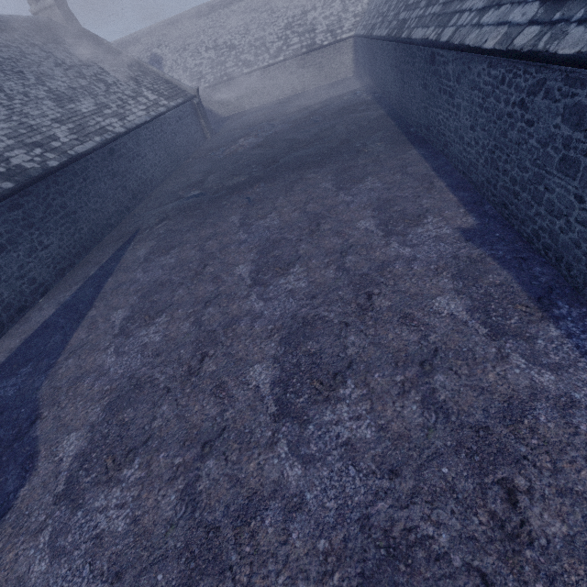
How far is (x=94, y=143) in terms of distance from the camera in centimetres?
1237

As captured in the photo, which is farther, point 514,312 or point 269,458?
point 514,312

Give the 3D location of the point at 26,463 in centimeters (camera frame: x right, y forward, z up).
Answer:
(-438, 481, -279)

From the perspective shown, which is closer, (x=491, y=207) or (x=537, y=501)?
(x=537, y=501)

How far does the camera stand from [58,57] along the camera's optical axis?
15.8 metres

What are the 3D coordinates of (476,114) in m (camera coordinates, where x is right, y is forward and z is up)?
(4.11, 6.60, 4.03)

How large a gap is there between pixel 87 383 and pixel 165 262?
4.13 meters

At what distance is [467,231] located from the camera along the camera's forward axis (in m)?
6.16

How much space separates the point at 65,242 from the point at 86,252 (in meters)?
0.84

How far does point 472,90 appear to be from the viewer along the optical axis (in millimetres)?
6586

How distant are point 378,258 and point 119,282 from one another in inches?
294

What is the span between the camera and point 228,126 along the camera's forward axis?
25.3m

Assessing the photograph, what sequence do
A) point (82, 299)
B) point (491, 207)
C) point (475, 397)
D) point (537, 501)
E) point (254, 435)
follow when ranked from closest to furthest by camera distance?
point (537, 501)
point (475, 397)
point (254, 435)
point (491, 207)
point (82, 299)

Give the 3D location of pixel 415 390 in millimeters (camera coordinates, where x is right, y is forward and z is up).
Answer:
(1657, 3973, -1310)

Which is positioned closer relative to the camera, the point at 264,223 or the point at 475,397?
the point at 475,397

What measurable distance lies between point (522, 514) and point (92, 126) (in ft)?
59.1

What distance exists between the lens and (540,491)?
9.50 feet

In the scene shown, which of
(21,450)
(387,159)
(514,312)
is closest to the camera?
(514,312)

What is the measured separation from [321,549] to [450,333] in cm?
327

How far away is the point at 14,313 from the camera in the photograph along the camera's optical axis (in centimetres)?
863

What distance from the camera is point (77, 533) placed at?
3.78m

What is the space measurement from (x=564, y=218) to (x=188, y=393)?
6536 millimetres

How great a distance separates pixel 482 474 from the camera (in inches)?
123
